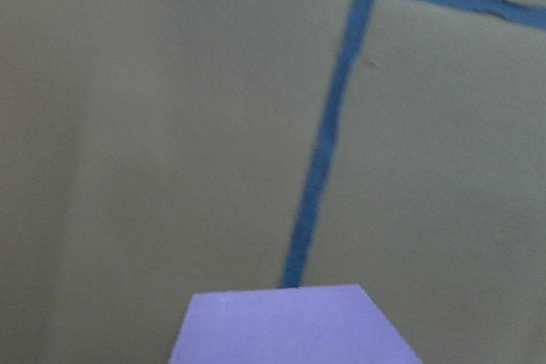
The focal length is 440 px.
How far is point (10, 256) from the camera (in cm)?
22.3
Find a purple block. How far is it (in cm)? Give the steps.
Position in the image: (304, 347)
Edge pixels: (175, 346), (409, 346)
Apparent span = 409 − 175 = 234 px
Physical span ≈ 5.3 cm
Distance = focal length × physical span / apparent span = 440 × 5.3 / 234 = 10.0 cm
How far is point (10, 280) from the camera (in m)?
0.22
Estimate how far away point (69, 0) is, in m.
0.22
